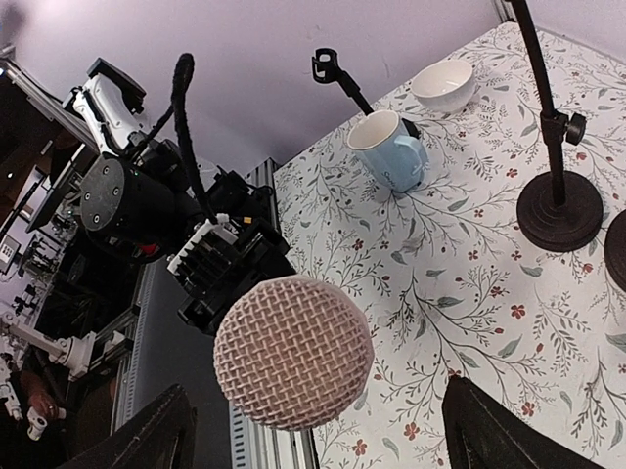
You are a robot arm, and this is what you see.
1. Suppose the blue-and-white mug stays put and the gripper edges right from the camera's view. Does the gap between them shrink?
yes
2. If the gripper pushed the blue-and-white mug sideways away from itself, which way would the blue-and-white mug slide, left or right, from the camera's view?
right
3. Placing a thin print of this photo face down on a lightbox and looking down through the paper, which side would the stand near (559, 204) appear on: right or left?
left
